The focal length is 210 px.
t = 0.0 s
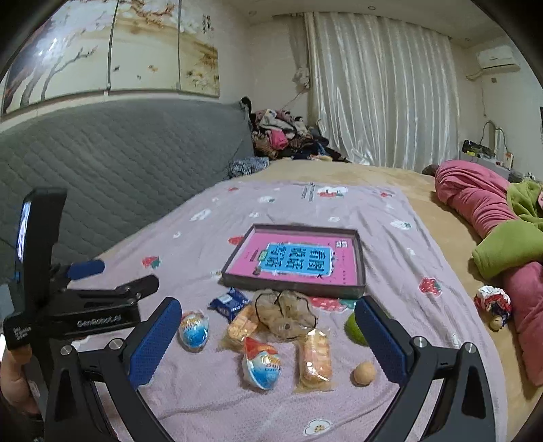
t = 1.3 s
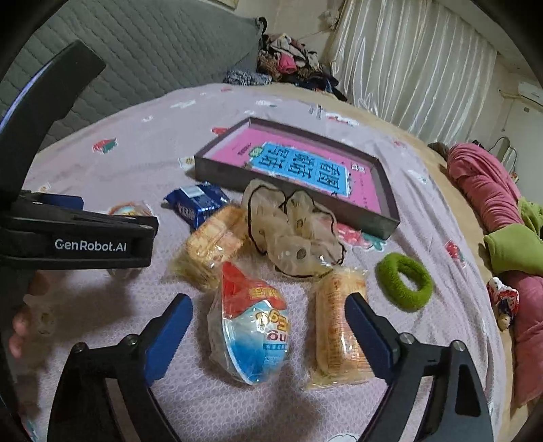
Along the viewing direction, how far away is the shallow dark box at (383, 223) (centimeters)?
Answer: 25 centimetres
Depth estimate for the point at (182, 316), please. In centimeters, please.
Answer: 9 centimetres
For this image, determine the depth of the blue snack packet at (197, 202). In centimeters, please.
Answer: 21 centimetres
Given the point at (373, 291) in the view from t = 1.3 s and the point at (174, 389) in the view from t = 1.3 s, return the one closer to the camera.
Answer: the point at (174, 389) in the view from t = 1.3 s
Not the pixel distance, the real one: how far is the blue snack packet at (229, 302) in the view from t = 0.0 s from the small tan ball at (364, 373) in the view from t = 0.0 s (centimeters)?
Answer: 26 centimetres
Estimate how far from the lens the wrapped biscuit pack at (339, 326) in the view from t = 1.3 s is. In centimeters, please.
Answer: 13 centimetres
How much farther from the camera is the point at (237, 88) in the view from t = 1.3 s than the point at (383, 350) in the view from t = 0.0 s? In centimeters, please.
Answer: 66 centimetres
